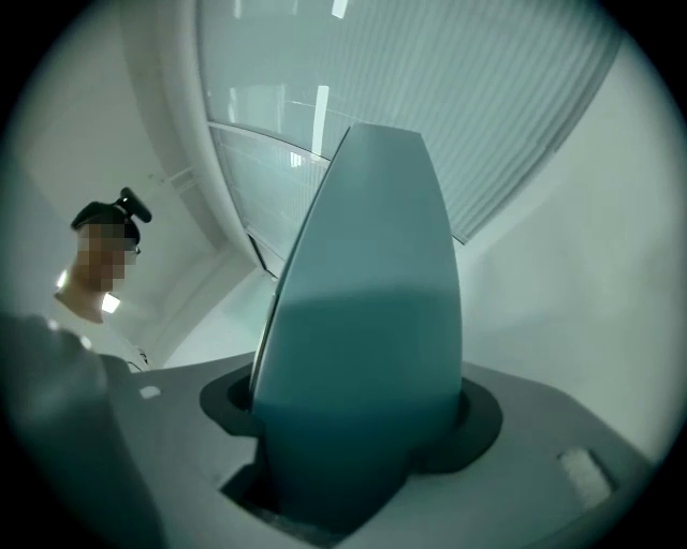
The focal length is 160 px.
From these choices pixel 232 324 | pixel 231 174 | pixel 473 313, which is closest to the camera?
pixel 473 313

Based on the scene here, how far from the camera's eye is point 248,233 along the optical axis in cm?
154.1

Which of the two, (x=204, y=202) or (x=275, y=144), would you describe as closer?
(x=275, y=144)

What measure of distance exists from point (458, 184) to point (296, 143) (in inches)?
21.98

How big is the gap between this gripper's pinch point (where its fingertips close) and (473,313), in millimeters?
285

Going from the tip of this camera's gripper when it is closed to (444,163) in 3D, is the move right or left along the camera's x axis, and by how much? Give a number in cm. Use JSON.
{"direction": "right", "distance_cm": 25.1}

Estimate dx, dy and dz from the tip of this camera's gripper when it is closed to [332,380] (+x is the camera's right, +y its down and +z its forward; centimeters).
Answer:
(0.2, -1.3, -5.2)

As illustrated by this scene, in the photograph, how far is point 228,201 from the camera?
1.241 m

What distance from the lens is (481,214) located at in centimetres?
34.8

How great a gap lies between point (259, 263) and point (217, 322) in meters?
1.035

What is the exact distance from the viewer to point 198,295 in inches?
79.16

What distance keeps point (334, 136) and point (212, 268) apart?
2823mm

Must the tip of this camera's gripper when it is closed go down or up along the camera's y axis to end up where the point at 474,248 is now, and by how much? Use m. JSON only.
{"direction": "up", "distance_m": 0.116}

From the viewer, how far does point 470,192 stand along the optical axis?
12.92 inches

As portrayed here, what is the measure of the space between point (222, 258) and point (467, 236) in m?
3.040

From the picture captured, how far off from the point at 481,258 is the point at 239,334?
247.8 cm

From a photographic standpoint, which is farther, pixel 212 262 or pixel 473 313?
pixel 212 262

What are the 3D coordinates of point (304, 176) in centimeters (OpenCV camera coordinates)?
(-17.1, -39.8, 60.4)

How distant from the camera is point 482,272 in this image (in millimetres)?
282

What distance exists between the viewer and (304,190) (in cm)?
66.4

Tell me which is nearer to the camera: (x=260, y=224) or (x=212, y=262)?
(x=260, y=224)

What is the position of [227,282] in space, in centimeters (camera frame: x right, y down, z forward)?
(-183.2, 15.5, 218.1)

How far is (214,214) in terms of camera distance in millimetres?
1890

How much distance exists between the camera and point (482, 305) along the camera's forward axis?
0.239 m

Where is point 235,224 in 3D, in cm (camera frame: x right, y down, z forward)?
(-122.7, -53.5, 157.0)

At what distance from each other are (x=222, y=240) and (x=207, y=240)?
38.0 centimetres

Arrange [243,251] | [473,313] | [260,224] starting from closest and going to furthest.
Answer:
[473,313] < [260,224] < [243,251]
